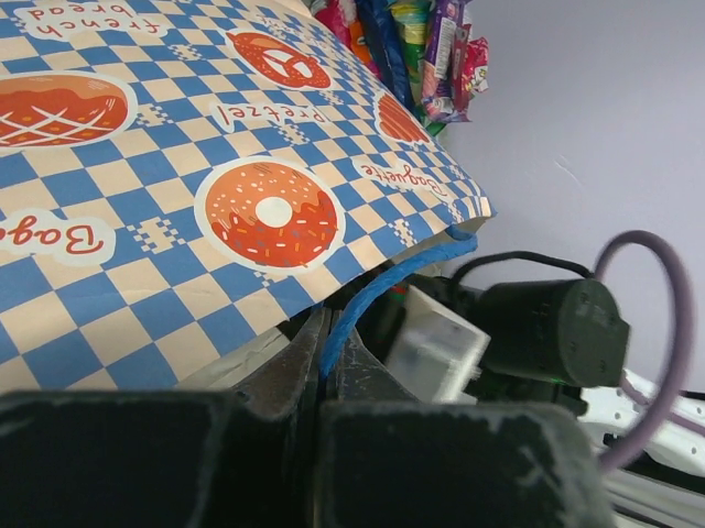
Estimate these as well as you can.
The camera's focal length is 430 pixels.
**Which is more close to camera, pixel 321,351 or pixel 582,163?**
Pixel 321,351.

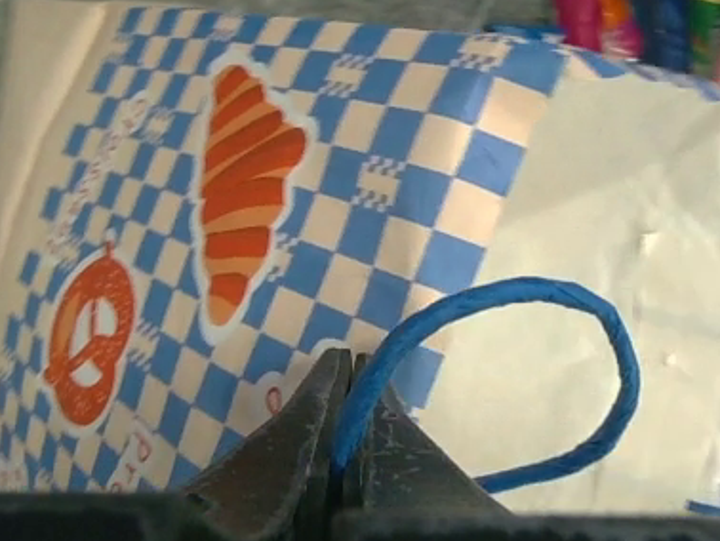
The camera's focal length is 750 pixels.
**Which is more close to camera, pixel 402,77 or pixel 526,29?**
Pixel 402,77.

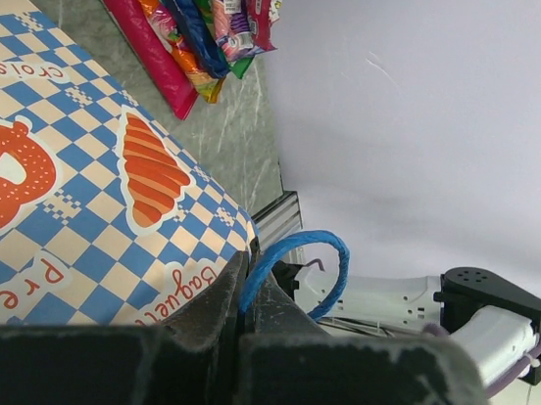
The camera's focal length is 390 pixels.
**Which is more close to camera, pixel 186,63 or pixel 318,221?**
Pixel 186,63.

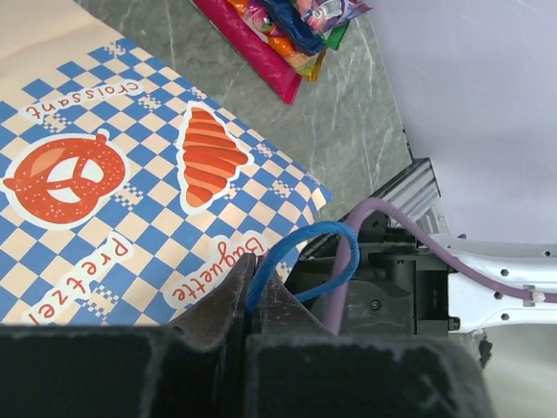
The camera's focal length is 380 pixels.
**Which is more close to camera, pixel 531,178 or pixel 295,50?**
Pixel 295,50.

